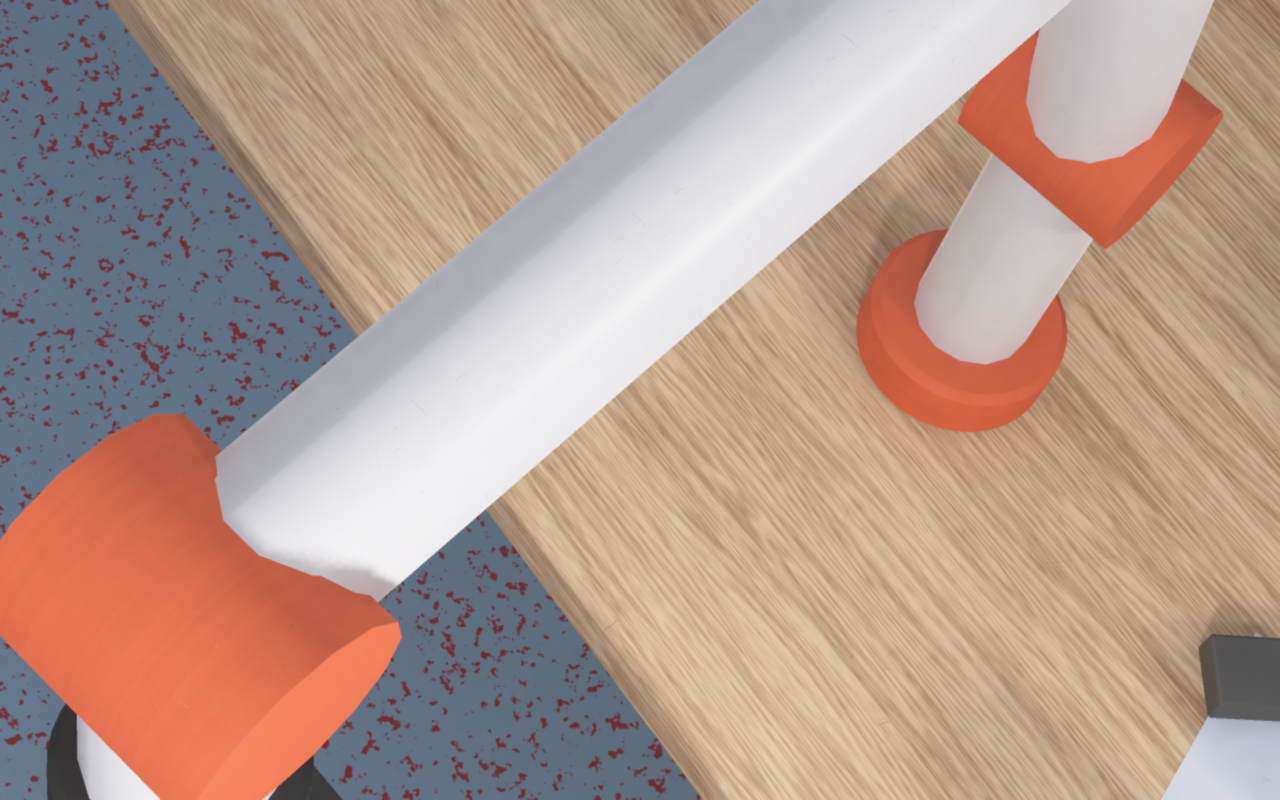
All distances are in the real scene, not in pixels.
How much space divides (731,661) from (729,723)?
0.030 meters

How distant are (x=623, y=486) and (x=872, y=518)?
119 millimetres

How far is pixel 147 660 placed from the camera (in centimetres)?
58.1

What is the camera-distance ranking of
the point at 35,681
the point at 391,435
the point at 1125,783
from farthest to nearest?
the point at 35,681 > the point at 1125,783 > the point at 391,435

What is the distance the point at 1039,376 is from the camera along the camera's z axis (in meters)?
1.128

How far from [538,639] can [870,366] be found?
0.665 m

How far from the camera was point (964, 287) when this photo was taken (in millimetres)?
1083

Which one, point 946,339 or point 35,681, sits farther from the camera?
point 35,681

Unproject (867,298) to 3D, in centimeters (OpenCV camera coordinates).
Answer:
(11.0, -4.9, 114.6)

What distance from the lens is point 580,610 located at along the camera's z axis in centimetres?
107.5

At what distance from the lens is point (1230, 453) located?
117.0 cm

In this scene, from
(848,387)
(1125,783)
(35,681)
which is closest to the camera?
(1125,783)

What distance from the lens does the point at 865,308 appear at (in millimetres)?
1146

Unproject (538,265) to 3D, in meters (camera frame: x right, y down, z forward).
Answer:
(-0.026, -0.035, 0.616)

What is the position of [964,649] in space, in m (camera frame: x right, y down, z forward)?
(0.149, 0.115, 1.092)

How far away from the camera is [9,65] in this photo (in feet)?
6.239

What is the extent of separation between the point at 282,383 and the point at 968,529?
0.816 m

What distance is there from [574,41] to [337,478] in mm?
648

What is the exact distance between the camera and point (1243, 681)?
1.091 metres

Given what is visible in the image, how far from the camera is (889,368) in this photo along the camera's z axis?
1128mm

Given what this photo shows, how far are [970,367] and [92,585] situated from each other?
614mm

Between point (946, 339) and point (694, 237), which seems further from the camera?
point (946, 339)

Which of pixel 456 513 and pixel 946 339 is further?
pixel 946 339
